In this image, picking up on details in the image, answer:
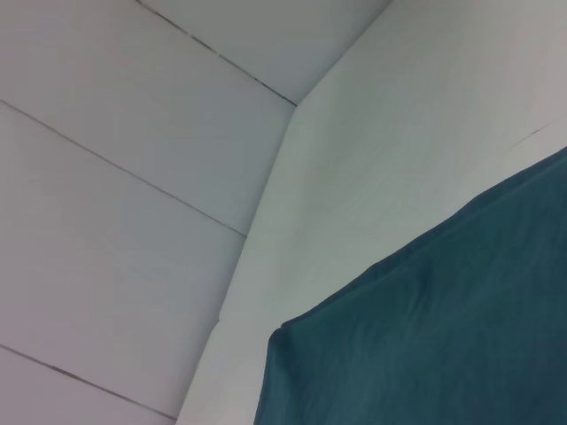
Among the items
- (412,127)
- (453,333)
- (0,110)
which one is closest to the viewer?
(453,333)

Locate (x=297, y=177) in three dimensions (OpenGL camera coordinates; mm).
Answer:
(16, 72, -1034)

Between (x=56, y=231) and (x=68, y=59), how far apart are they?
0.357 m

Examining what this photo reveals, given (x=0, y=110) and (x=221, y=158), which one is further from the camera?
(x=221, y=158)

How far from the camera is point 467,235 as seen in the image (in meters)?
0.461

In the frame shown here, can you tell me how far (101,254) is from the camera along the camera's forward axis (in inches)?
38.77

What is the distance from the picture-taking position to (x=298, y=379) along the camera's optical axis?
563 millimetres

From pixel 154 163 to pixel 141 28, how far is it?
31.2 cm

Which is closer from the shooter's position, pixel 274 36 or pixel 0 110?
pixel 0 110

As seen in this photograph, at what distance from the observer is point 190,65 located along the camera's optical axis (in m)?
1.215

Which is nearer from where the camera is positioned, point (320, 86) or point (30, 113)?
point (30, 113)

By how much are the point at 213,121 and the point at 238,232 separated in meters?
0.261

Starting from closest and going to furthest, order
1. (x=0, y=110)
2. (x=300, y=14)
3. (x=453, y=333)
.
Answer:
(x=453, y=333)
(x=0, y=110)
(x=300, y=14)

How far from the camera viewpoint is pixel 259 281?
0.912m

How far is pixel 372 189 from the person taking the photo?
68.7cm

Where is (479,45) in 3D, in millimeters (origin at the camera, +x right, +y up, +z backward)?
(221, 197, -630)

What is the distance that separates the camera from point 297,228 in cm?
87.5

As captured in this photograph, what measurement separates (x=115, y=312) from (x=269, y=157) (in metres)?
0.504

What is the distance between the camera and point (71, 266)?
951 millimetres

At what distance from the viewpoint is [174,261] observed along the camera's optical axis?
1050 mm

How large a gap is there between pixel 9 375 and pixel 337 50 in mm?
892

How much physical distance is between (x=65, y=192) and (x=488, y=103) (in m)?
0.758

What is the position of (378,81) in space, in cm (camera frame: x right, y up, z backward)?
(14.8, 22.0, -89.0)
